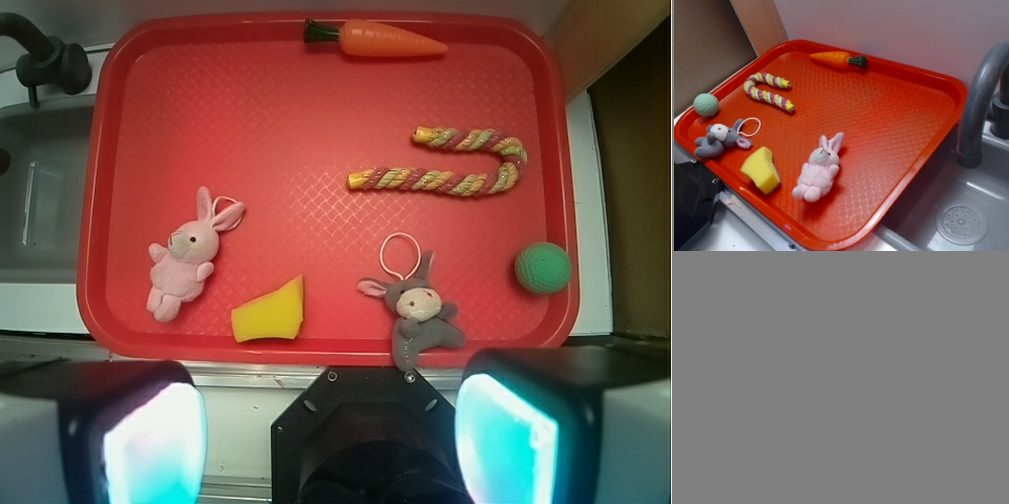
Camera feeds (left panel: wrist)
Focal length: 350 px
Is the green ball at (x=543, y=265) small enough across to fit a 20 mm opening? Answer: no
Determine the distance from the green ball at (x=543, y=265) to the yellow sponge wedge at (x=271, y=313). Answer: Best guess: 206 mm.
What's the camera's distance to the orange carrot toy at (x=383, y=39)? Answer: Somewhere near 286 mm.
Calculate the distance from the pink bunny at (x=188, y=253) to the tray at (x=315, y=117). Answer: They're about 155 mm apart.
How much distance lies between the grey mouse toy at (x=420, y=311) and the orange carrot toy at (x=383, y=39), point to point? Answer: 229 mm
